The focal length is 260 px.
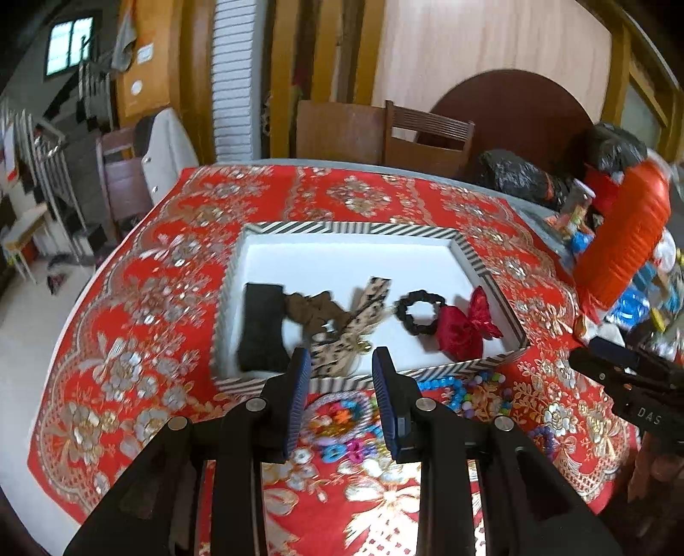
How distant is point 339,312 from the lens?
275 mm

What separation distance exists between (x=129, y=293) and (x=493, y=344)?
1.574 feet

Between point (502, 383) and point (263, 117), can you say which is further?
point (263, 117)

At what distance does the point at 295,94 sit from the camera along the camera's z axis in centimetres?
91.3

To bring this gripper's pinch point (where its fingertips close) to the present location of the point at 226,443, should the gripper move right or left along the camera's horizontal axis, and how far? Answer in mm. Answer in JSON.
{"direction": "left", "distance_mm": 32}

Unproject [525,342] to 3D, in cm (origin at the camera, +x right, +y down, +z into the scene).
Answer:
(21.1, 6.3, 24.6)

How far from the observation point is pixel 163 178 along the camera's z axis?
2.461 ft

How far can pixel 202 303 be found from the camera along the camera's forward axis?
28.2cm

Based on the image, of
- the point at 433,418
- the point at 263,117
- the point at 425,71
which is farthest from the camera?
the point at 263,117

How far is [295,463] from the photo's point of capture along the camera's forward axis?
177 millimetres

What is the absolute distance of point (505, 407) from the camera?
22.1cm

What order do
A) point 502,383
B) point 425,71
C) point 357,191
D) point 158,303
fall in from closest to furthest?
1. point 502,383
2. point 158,303
3. point 357,191
4. point 425,71

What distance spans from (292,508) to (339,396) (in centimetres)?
11.0

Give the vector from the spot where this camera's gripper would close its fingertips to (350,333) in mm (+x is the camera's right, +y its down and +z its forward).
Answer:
(8, 10, 121)

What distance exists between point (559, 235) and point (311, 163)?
0.711m

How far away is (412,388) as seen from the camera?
0.088 metres

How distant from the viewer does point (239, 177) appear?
0.535 meters

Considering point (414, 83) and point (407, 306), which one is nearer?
point (407, 306)

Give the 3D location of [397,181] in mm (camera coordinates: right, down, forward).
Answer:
(132, -253, 585)

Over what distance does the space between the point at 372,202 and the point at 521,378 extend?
0.402 m

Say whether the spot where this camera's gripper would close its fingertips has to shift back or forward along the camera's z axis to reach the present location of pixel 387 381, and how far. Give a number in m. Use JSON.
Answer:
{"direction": "back", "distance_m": 0.037}

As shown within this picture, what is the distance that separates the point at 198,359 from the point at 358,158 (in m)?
0.989

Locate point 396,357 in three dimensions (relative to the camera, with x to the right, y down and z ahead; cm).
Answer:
(5.4, 7.1, 25.7)

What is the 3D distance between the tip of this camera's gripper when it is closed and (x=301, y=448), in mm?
119

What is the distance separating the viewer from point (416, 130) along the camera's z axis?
868 millimetres

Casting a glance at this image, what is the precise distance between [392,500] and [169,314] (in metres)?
0.302

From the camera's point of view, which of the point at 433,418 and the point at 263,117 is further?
the point at 263,117
